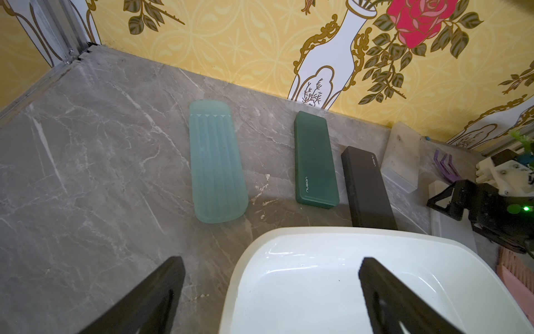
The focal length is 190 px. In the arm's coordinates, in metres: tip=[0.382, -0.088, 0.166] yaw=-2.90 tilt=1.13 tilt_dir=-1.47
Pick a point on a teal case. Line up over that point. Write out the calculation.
Teal case: pixel (217, 164)
Where the gripper would land: (243, 284)
Error right in the image ~ -0.042 m
Error up in the image ~ 0.162 m
Image right, in the arm's axes = (cos(yaw), sin(yaw)) = (cos(-2.90), sin(-2.90)) = (-0.971, -0.239)
Image up, in the arm's axes = (-sin(yaw), cos(yaw)) = (0.239, -0.971)
Move = error right * image right + error up * image up = -0.042 * (-0.971, -0.239) + 0.162 * (0.239, -0.971) = (0.080, -0.147) m
New position = tip + move = (0.382, -0.088) + (0.080, -0.147) = (0.462, -0.235) m
Distance to move = sqrt(0.080**2 + (-0.147)**2) = 0.167 m
Lined up already (within 0.02 m)? 0.167 >= 0.02, so no
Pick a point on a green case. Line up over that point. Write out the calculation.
Green case: pixel (314, 162)
Where the gripper would land: (243, 284)
Error right in the image ~ 0.128 m
Error up in the image ~ 0.188 m
Image right, in the arm's axes = (cos(yaw), sin(yaw)) = (cos(-2.90), sin(-2.90)) = (-0.971, -0.239)
Image up, in the arm's axes = (-sin(yaw), cos(yaw)) = (0.239, -0.971)
Move = error right * image right + error up * image up = 0.128 * (-0.971, -0.239) + 0.188 * (0.239, -0.971) = (-0.079, -0.213) m
New position = tip + move = (0.382, -0.088) + (-0.079, -0.213) = (0.303, -0.301) m
Distance to move = sqrt((-0.079)**2 + (-0.213)**2) = 0.227 m
Lined up already (within 0.02 m)? 0.227 >= 0.02, so no
